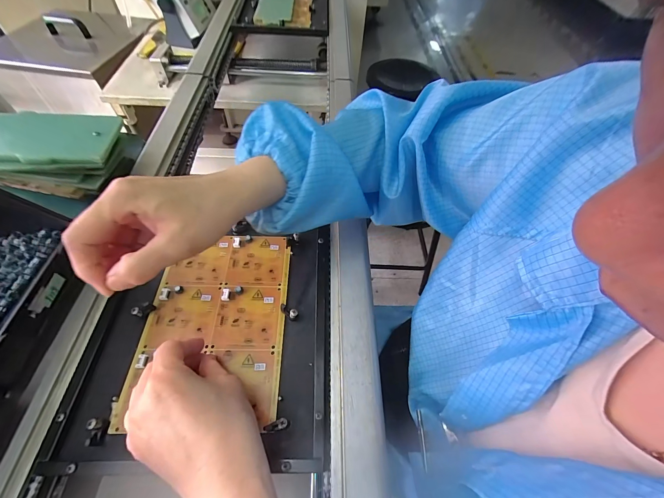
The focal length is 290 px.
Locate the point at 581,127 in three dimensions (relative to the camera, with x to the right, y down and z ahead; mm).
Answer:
(162, -78, 189)

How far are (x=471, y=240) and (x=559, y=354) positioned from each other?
0.337 ft

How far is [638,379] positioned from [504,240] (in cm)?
11.5

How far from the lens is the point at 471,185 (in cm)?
27.3

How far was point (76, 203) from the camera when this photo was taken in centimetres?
37.4

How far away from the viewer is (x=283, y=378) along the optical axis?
0.284 m

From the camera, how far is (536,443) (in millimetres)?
198

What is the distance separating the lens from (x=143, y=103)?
73.3 cm

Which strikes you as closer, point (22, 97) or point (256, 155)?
point (256, 155)

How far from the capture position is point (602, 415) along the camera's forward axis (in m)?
0.172

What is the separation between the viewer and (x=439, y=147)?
0.933 feet

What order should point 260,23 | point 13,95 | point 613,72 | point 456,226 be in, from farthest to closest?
point 13,95 → point 260,23 → point 456,226 → point 613,72

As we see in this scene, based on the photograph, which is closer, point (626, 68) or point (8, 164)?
point (626, 68)

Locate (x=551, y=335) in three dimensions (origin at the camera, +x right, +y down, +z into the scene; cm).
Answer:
(15.4, 6.0, 20.5)

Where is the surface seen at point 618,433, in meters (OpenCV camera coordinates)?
(0.160, 0.103, 0.163)

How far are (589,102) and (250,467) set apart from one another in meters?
0.315

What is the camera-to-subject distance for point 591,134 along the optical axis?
7.40 inches

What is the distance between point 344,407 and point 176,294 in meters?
0.215

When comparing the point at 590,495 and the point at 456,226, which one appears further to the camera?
the point at 456,226

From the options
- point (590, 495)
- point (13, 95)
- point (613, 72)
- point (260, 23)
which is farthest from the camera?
point (13, 95)

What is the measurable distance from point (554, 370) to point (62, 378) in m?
0.402

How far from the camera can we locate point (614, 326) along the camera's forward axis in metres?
0.172

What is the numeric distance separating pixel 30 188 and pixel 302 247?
0.355 metres
